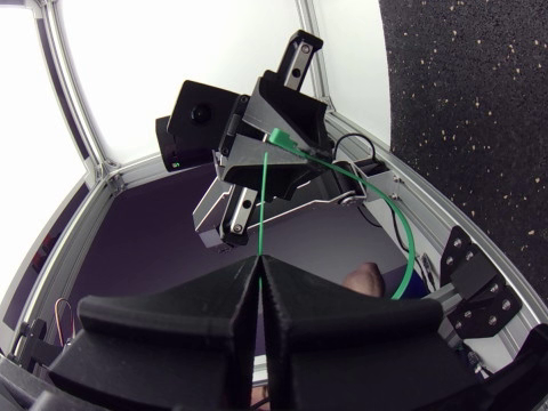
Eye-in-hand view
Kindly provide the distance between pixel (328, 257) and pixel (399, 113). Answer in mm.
1174
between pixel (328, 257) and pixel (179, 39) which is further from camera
pixel (328, 257)
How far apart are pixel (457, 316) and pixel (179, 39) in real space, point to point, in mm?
898
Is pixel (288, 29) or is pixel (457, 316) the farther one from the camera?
pixel (288, 29)
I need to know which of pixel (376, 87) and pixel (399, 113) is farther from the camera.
pixel (376, 87)
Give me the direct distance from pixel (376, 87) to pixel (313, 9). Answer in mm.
343
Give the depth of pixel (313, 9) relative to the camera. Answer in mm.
578
